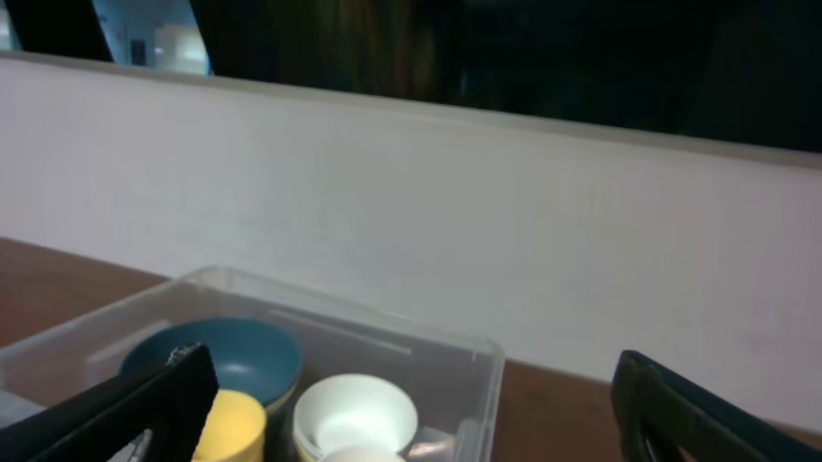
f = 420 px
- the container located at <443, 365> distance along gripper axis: 288 millimetres
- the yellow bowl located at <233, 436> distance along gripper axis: 132 millimetres
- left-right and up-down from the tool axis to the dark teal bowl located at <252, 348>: left: 180 millimetres, down: 252 millimetres
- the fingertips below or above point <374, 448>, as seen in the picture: above
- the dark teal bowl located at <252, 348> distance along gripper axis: 305 millimetres
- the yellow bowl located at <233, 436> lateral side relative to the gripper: left
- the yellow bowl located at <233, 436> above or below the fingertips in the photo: below
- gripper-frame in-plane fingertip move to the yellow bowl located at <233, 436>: left: 124 millimetres, down: 183 millimetres
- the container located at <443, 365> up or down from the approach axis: down
